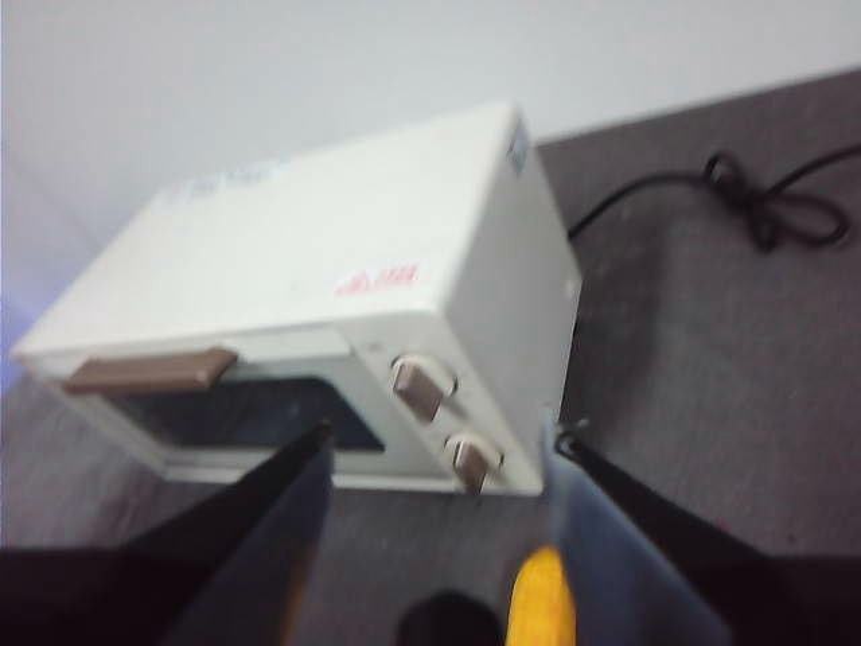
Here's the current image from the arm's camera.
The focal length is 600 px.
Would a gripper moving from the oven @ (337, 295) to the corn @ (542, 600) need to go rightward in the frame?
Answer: Yes.
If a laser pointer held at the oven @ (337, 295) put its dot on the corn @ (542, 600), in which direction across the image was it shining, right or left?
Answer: Right.
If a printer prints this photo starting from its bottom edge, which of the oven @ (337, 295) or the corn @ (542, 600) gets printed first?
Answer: The corn.
